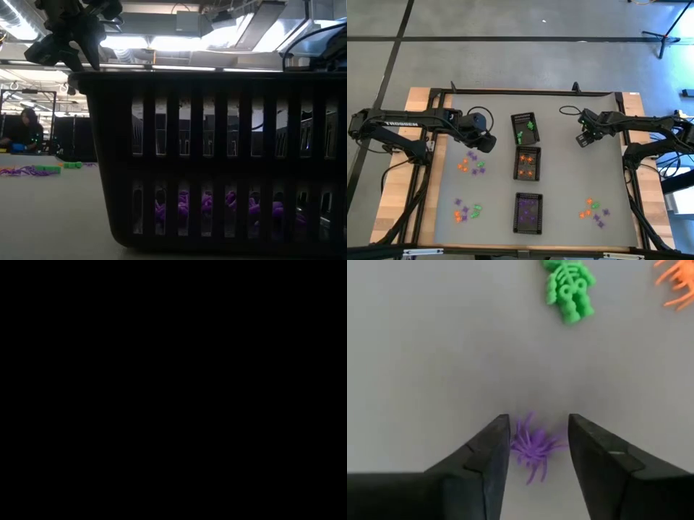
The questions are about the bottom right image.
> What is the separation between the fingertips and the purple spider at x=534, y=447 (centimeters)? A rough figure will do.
1 cm
